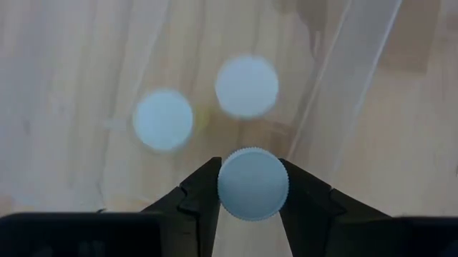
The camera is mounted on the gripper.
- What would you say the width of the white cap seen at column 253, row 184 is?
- Roughly 2.3 cm.
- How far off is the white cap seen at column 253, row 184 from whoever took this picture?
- Roughly 7.5 cm.
